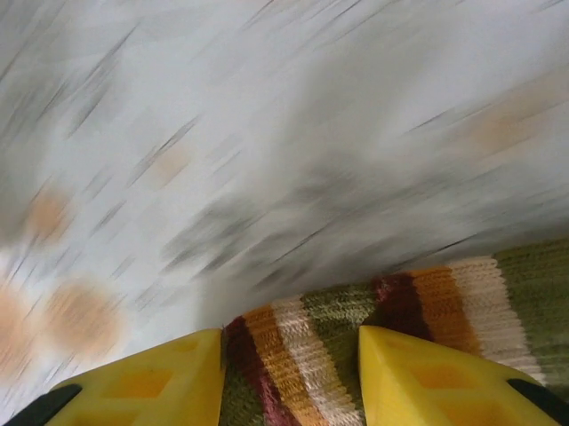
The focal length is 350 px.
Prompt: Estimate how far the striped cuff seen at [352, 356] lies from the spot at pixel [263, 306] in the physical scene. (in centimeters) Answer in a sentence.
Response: The actual distance between the spot at pixel [263, 306] and the striped cuff seen at [352, 356] is close to 2.7 cm.

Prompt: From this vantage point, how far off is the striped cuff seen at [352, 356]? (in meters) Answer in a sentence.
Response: The distance between the lens and the striped cuff seen at [352, 356] is 0.091 m.

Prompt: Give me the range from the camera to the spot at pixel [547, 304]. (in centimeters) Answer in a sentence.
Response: The spot at pixel [547, 304] appears at a camera distance of 8.3 cm.

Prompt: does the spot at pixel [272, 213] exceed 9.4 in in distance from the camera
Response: No

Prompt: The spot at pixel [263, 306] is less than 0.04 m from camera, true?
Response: No

